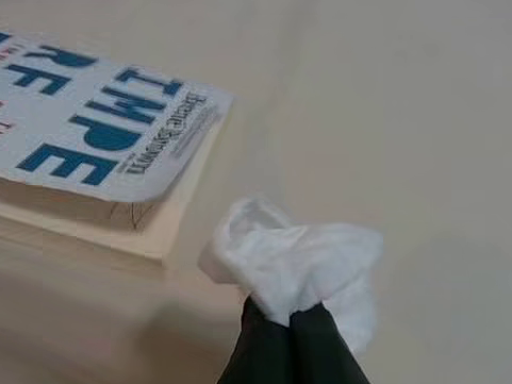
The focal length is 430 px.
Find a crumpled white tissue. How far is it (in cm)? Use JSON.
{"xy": [296, 270], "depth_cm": 8.9}
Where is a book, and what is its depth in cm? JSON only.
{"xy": [56, 124], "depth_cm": 22.1}
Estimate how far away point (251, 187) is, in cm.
25.0
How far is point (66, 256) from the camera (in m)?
0.205
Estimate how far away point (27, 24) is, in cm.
30.5
